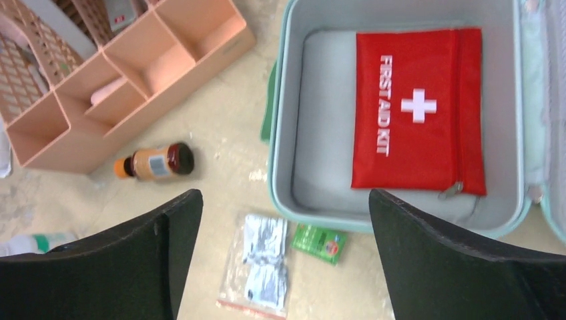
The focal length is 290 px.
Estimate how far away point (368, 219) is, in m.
0.281
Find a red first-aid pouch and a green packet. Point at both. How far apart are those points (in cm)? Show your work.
Red first-aid pouch: at (417, 143), depth ≈ 30.8 cm
Green packet: at (319, 241), depth ≈ 32.6 cm
Gap in the image plane ≈ 15.0 cm
Depth gap = 32.6 - 30.8 = 1.8 cm
Straight-line distance = √(gap in the image plane² + depth gap²) = √(15.0² + 1.8²) = 15.1 cm
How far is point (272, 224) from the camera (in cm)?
34.5
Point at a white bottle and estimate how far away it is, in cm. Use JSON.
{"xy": [26, 243], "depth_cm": 35.6}
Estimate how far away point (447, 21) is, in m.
0.338
